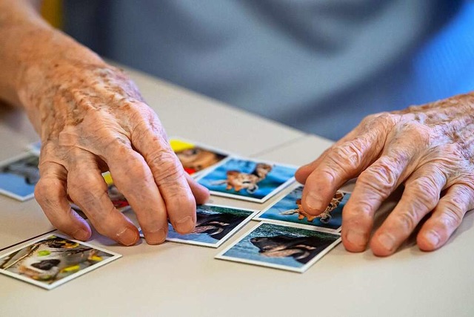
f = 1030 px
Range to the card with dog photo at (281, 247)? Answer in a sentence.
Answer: Along the camera's viewing axis, the card with dog photo at (281, 247) is 65.4 cm out.
